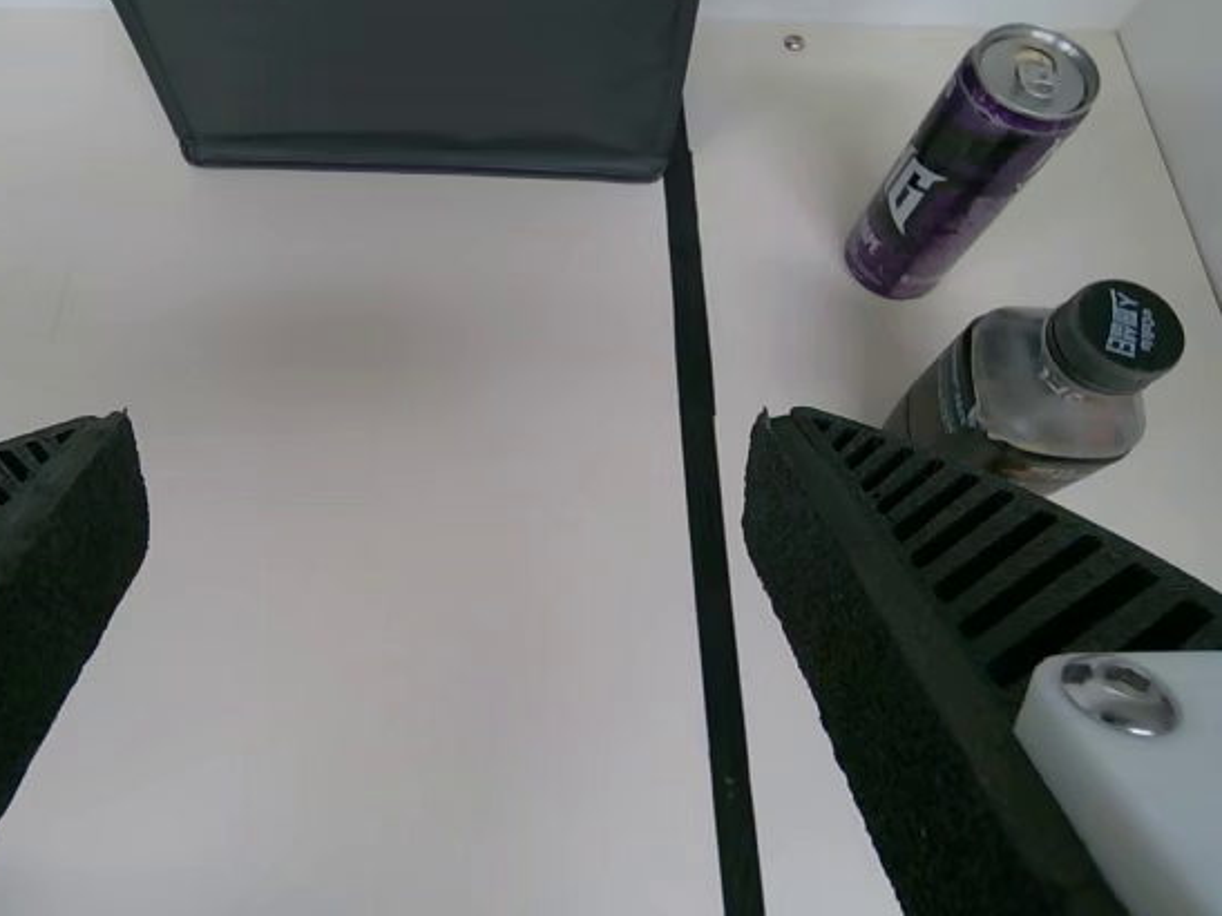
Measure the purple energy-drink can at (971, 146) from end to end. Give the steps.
True size ≈ 15.4 cm
Edge pixels: (856, 275), (1066, 41)
Apparent size = √((1066 - 856)² + (275 - 41)²) = 314 px
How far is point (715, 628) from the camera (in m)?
0.423
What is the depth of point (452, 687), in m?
0.410
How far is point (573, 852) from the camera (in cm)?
38.1
